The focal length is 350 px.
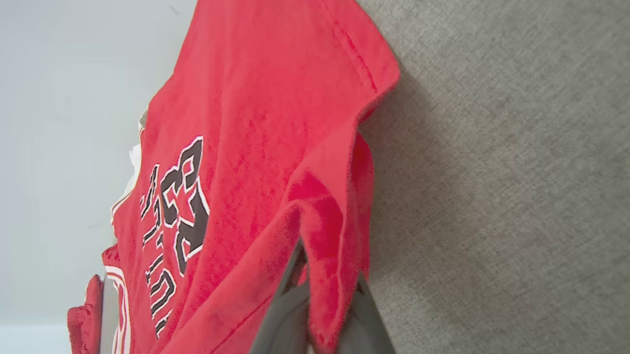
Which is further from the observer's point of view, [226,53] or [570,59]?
[226,53]

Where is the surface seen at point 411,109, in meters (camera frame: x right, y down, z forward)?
(0.037, -0.025, 0.132)

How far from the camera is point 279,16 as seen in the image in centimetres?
20.3

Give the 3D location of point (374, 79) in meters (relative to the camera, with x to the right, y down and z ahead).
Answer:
(0.025, -0.041, 0.147)

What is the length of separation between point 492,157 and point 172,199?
0.265 m

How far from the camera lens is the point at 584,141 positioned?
89mm

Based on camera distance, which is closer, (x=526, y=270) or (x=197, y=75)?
(x=526, y=270)

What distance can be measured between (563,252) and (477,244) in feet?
0.078

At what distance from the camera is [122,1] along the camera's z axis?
54.6cm

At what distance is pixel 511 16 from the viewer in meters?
0.109

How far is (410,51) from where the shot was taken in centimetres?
13.7

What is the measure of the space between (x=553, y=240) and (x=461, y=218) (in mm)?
27

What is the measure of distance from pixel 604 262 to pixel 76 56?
713 mm

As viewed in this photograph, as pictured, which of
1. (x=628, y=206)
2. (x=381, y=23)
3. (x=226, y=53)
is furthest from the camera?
(x=226, y=53)

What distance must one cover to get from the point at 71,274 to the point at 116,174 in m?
0.435

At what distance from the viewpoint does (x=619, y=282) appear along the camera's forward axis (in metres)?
0.079

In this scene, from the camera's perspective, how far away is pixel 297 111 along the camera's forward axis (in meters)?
0.182

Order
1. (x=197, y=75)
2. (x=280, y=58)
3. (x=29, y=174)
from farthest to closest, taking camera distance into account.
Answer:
(x=29, y=174), (x=197, y=75), (x=280, y=58)

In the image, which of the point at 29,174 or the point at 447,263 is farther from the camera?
the point at 29,174

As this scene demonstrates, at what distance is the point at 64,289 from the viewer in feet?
3.357

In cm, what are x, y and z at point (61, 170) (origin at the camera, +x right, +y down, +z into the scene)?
(-52.0, -1.2, 72.6)

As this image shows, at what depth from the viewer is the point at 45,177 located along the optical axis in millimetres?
730
